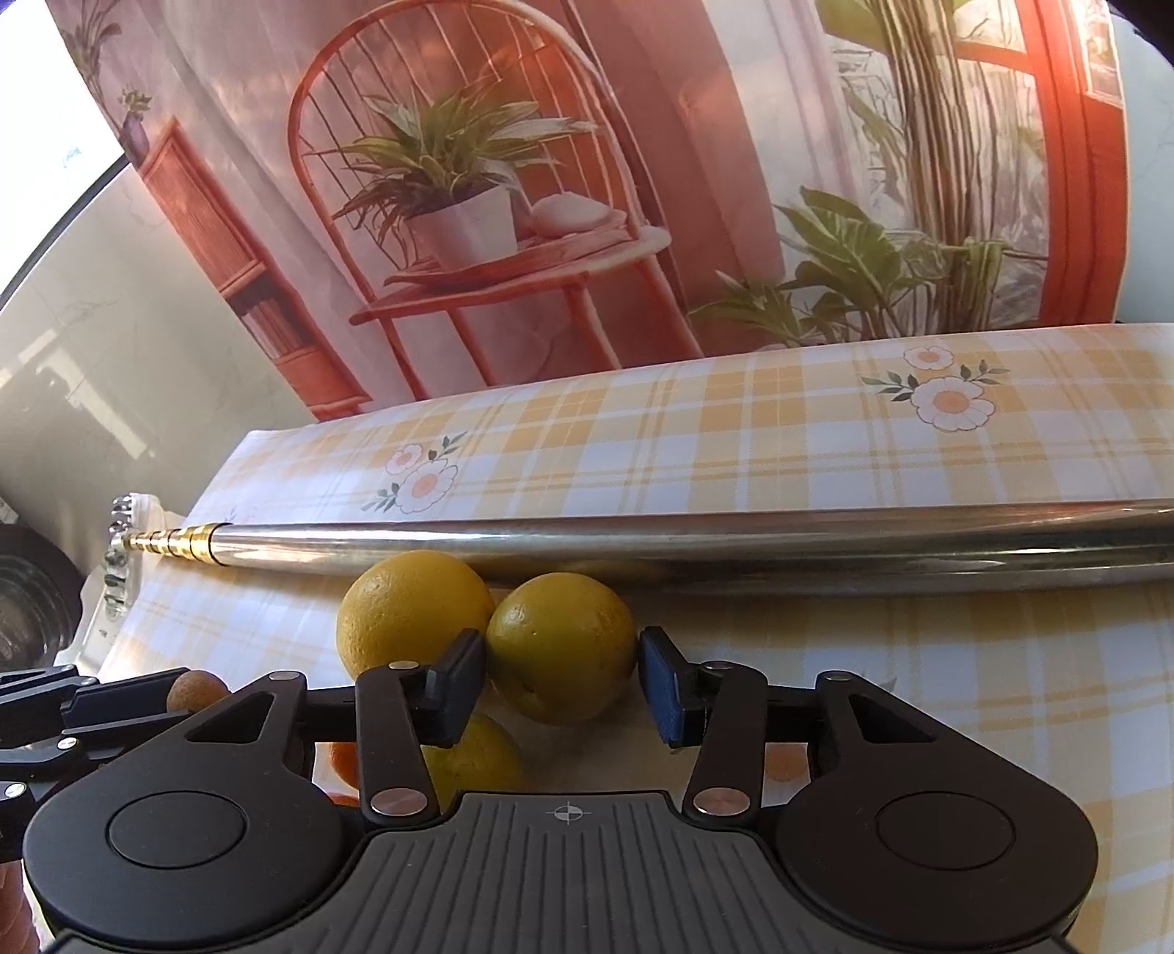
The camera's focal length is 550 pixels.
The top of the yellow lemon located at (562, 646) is 58 millimeters above the table.
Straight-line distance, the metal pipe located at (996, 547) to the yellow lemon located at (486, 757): 158 millimeters.
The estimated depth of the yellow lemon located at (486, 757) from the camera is 135 millimeters.
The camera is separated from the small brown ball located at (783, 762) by 127 millimeters.
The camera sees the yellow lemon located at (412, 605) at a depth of 169 millimeters.
